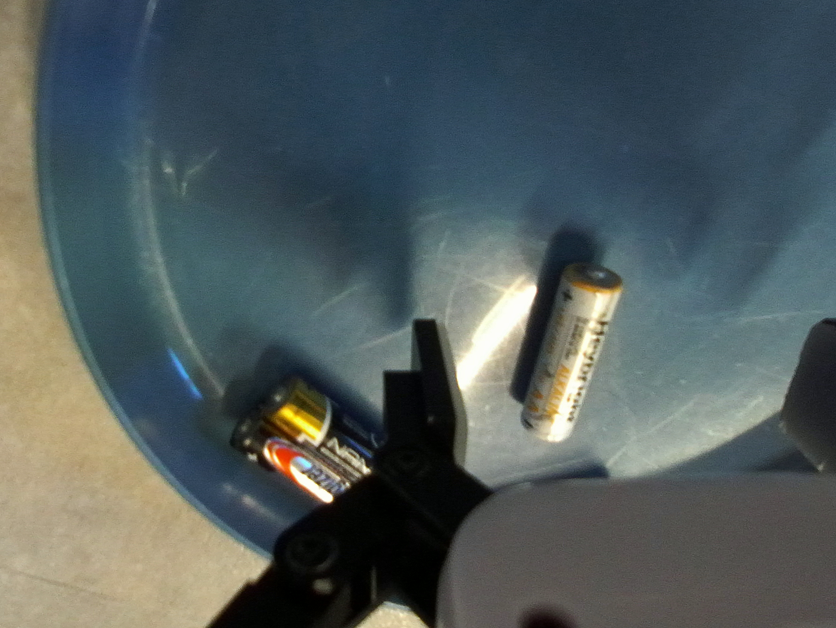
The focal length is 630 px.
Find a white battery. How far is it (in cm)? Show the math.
Location: (571, 355)
Endpoints: (543, 439), (596, 264)
Size in pixels = sqrt((596 - 543)^2 + (439 - 264)^2) = 183 px
Real size ≈ 5.0 cm
Depth = focal length * real size / size in pixels = 630 * 5.0 / 183 = 17.2 cm
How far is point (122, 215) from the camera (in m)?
0.140
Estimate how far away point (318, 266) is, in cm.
15.6
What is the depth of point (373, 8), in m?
0.128
